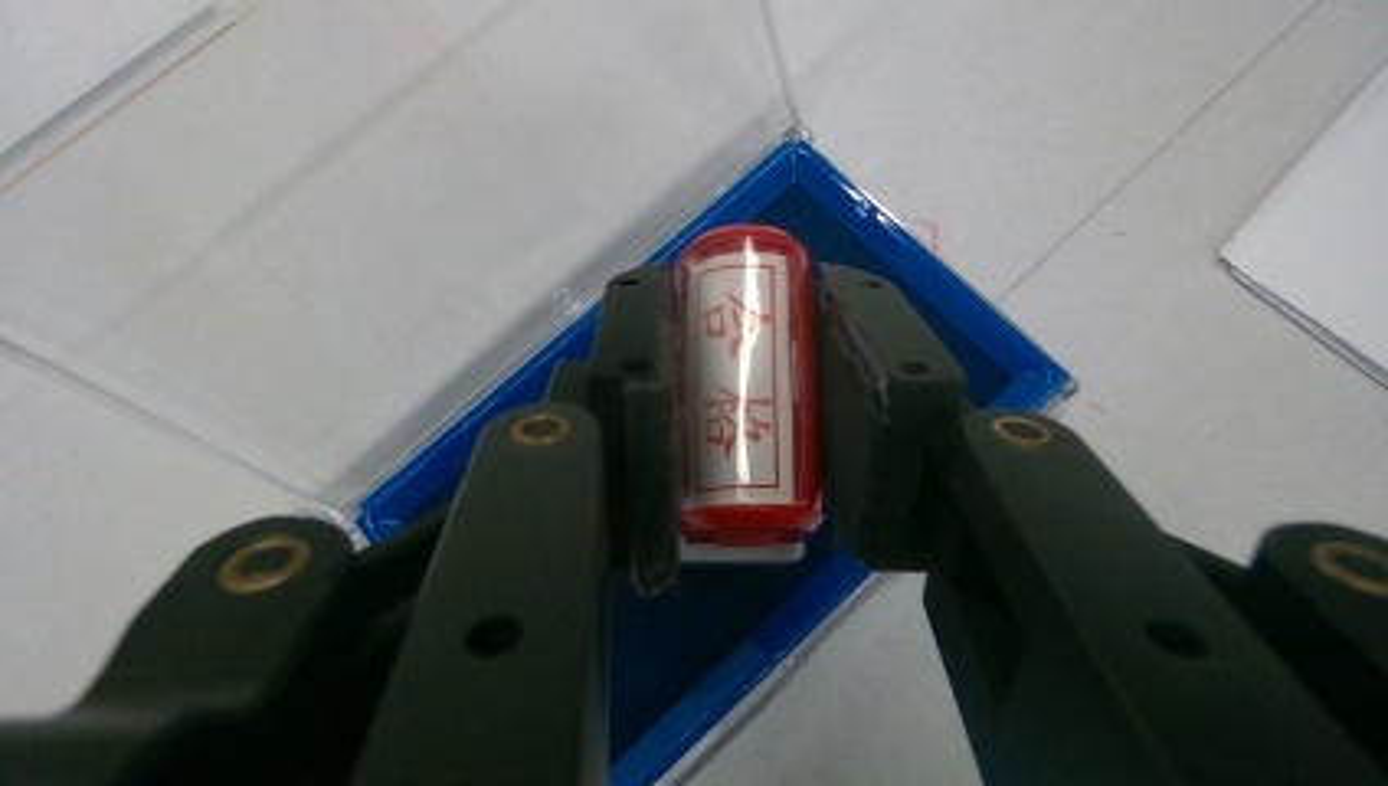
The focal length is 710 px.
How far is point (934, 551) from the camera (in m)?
0.09
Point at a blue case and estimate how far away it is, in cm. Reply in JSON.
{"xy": [705, 636], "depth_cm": 14.1}
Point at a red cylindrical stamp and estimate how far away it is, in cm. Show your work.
Pixel: (744, 286)
Edge pixels: (743, 227), (752, 544)
Apparent span = sqrt((752 - 743)**2 + (544 - 227)**2) = 317 px
True span ~ 4.7 cm
Distance from the camera = focal length * true span / apparent span = 710 * 4.7 / 317 = 10.5 cm
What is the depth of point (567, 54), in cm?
19.7
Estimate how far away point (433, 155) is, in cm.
19.2
